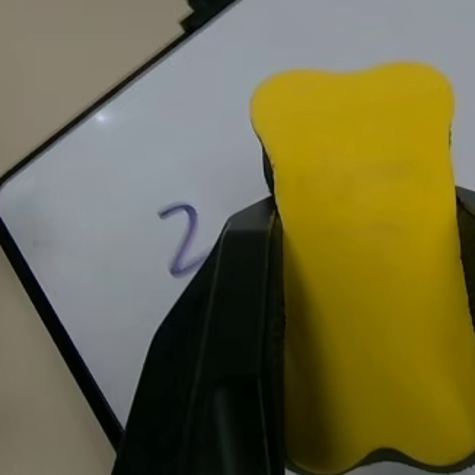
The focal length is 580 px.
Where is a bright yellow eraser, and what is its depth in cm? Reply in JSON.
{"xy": [383, 373], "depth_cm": 7.9}
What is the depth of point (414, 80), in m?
0.102
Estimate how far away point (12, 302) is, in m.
0.193
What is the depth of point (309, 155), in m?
0.095
